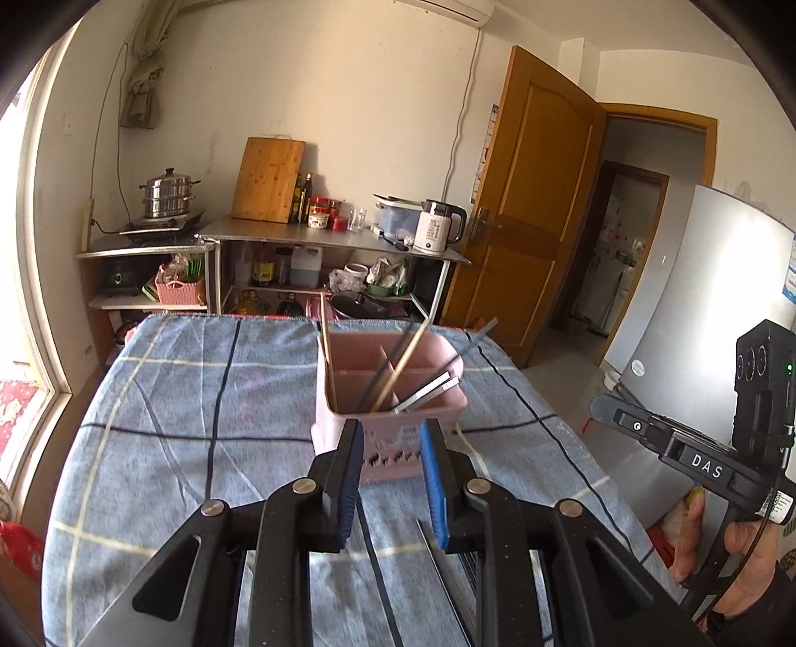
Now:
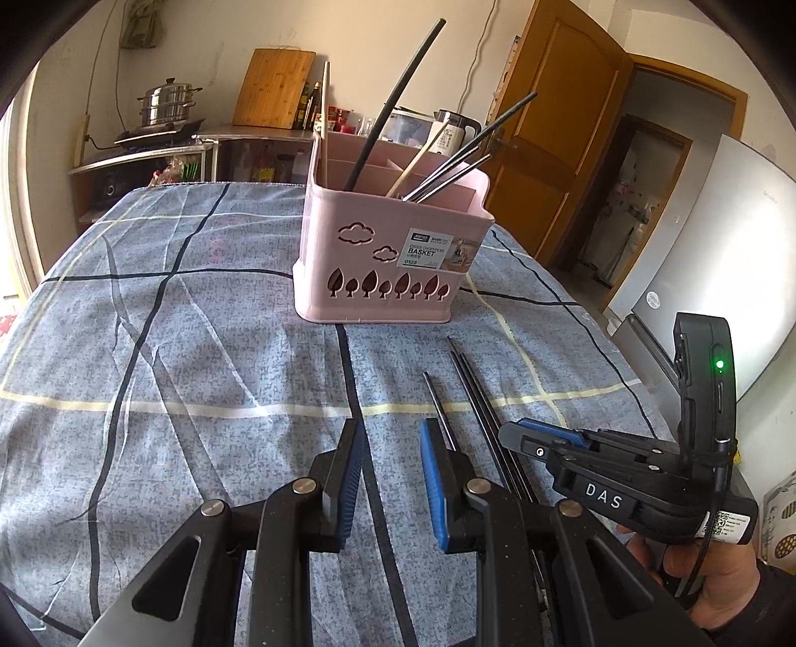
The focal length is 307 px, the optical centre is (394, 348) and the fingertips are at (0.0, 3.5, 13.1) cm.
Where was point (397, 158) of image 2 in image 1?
[388, 344]
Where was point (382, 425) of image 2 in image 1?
[390, 563]
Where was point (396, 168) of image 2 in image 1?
[389, 367]
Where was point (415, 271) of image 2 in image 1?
[407, 448]
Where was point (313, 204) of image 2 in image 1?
[327, 420]
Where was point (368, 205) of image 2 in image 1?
[369, 423]
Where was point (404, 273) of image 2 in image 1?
[399, 450]
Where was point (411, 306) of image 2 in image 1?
[406, 466]
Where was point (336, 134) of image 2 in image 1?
[337, 333]
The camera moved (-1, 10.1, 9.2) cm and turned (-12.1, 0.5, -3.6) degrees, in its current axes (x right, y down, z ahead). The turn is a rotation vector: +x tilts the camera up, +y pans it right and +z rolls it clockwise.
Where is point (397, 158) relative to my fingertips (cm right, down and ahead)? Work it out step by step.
In image 1: (388, 344)
Lens distortion: too large to triangulate
Depth ≈ 24.7 cm
Right of the camera ≈ 0.3 cm
Down from the camera ≈ -17.8 cm
From the fingertips = (right, down, depth) − fingertips = (0.3, -17.8, 24.7) − (0.0, 3.5, 13.1) = (0.3, -21.3, 11.6) cm
Would the fingertips close on that exact spot? no
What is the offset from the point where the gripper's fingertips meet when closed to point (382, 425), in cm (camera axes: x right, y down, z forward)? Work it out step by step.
In image 1: (390, 563)
Lens distortion: too large to triangulate
Depth ≈ 19.0 cm
Right of the camera = (x − centre x) × depth / focal length = (382 − 394) × 19.0 / 307 = -0.7 cm
Down from the camera = (y − centre y) × depth / focal length = (425 − 348) × 19.0 / 307 = 4.8 cm
From the fingertips = (right, down, depth) − fingertips = (-0.7, 4.8, 19.0) − (0.0, 3.5, 13.1) = (-0.7, 1.3, 5.9) cm
Would the fingertips close on that exact spot? no
